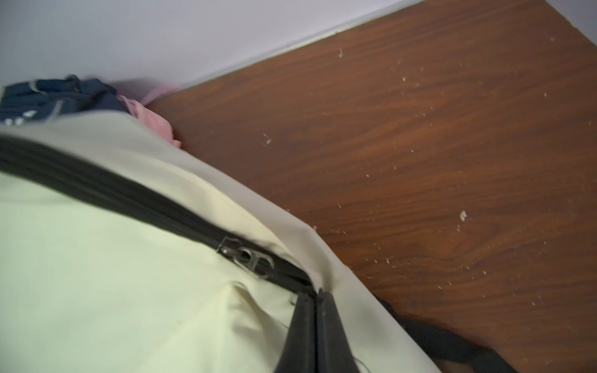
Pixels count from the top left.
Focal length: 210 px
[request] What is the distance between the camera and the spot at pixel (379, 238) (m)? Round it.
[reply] 0.28
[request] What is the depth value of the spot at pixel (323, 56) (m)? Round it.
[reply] 0.42
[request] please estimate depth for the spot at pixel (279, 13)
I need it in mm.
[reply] 393
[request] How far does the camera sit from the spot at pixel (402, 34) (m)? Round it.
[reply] 0.38
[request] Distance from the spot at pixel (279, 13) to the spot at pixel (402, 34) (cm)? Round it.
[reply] 23
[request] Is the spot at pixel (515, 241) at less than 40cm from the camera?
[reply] Yes
